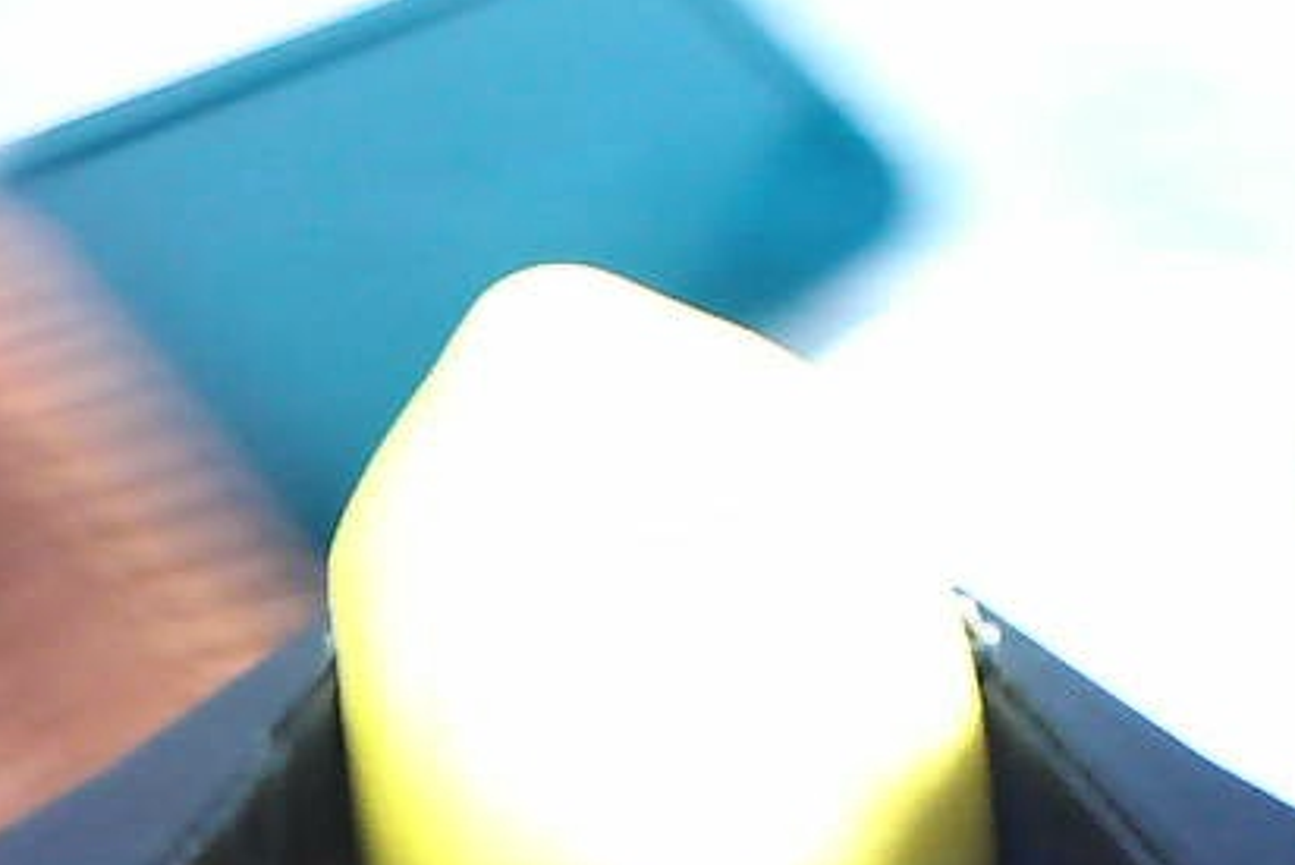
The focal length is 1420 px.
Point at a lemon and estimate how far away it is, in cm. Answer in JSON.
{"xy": [655, 662], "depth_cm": 10.0}
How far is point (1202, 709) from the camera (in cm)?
40.3
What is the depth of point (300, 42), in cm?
42.3
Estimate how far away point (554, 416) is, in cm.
11.2
